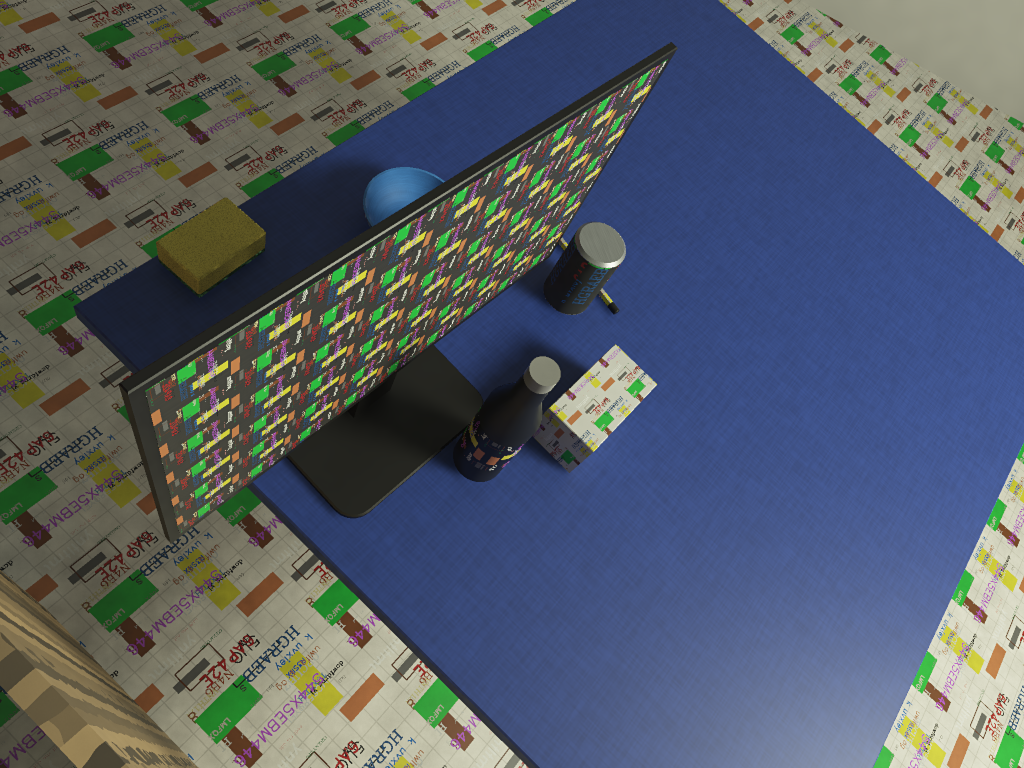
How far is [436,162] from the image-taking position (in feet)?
3.55

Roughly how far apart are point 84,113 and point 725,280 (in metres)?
1.72

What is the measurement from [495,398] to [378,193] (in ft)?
1.22

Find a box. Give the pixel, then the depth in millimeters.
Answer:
(593, 408), 902 millimeters

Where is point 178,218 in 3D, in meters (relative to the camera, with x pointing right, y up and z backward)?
(-0.824, 0.409, -1.960)

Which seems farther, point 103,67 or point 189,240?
point 103,67

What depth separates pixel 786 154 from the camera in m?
1.31

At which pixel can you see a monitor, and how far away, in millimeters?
(370, 330), 640 millimeters

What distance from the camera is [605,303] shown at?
1.06 metres

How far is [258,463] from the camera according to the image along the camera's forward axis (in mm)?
696

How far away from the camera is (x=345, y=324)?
1.913 feet

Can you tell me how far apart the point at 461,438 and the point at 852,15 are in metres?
3.12

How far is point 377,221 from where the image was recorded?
1000 mm

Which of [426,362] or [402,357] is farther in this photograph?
[426,362]

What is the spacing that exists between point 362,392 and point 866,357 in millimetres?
779

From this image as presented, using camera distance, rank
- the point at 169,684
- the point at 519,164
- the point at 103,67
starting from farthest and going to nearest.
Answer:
the point at 103,67, the point at 169,684, the point at 519,164

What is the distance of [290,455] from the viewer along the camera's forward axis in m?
0.84

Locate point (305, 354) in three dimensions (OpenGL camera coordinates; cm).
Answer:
(-14.8, 2.1, -56.9)

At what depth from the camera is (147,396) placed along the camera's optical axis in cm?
43.1
